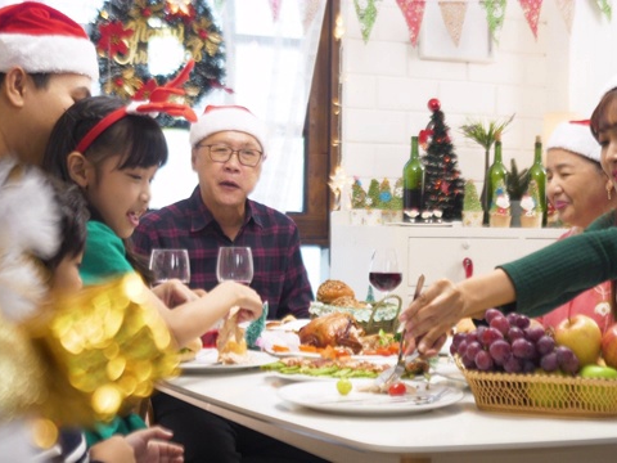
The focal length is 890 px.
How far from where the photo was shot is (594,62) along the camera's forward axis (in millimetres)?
5189

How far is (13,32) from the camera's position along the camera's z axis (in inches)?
88.6

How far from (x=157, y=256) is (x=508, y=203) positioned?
9.53 feet

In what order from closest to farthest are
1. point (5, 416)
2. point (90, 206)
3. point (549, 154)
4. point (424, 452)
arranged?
point (5, 416) → point (424, 452) → point (90, 206) → point (549, 154)

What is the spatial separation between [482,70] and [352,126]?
90 cm

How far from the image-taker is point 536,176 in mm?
4867

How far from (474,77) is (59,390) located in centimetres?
518

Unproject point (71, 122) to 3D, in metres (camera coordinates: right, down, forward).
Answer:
(-0.55, -0.25, 2.08)

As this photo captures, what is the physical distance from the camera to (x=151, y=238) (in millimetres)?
3365

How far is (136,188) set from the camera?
2106 millimetres

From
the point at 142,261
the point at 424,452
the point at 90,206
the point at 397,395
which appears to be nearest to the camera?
the point at 424,452

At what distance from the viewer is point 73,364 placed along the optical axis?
0.28m

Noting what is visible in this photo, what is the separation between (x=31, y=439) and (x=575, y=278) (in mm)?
1622

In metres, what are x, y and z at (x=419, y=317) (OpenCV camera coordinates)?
(0.20, 0.15, 1.60)

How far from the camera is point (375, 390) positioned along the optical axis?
1.58 m

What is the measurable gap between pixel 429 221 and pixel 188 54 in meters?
1.55

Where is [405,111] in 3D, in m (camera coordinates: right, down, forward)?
(0.56, -0.70, 5.14)

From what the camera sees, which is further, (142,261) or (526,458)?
(142,261)

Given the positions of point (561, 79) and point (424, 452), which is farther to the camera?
point (561, 79)

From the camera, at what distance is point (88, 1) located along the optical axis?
14.8 feet

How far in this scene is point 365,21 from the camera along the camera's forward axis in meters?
4.98

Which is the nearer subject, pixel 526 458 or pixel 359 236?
pixel 526 458

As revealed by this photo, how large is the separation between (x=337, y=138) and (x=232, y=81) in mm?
710
